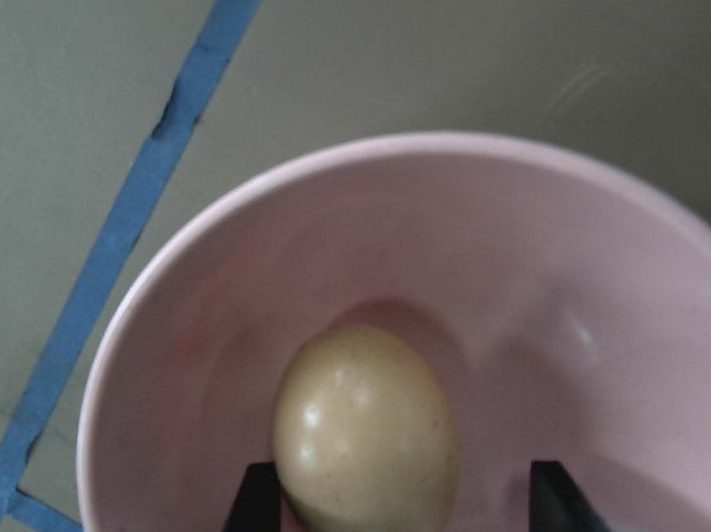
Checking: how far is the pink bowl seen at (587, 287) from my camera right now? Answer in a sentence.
From the lens, the pink bowl seen at (587, 287) is about 0.128 m away.
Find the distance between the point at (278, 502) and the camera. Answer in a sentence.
The photo places the point at (278, 502) at a depth of 0.143 m.
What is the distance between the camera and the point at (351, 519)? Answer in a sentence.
The range from the camera to the point at (351, 519) is 0.130 m.
